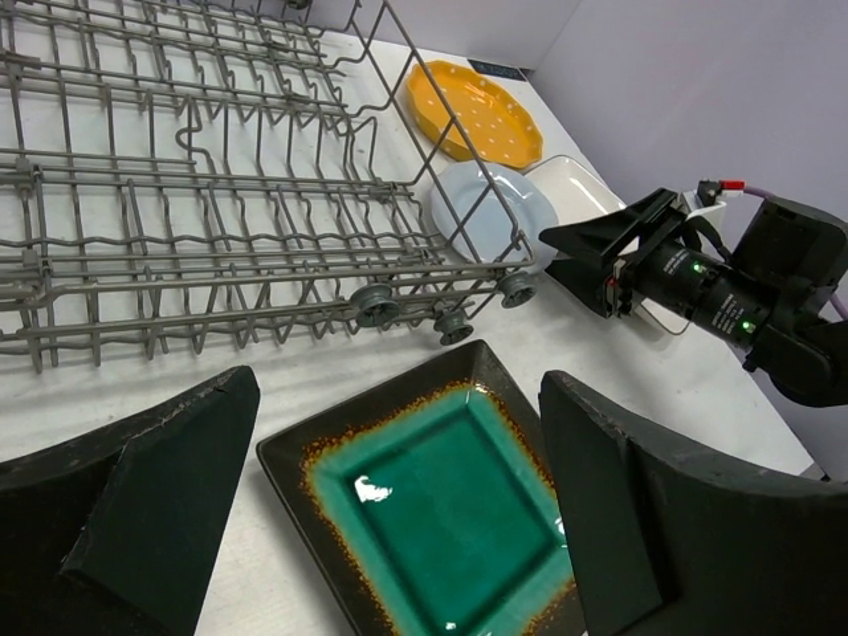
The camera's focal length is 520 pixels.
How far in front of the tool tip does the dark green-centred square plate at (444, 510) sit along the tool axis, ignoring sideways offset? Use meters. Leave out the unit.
0.043
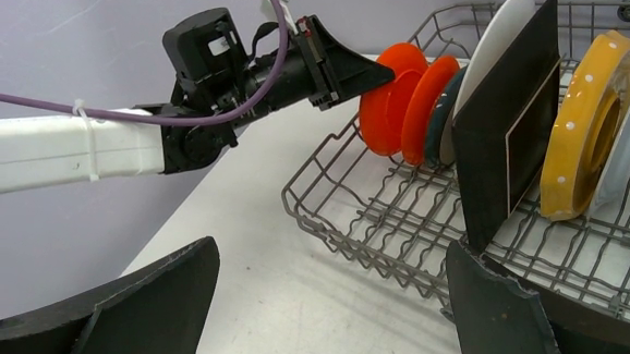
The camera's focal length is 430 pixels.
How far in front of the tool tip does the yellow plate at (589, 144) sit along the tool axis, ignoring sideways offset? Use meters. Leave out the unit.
0.201
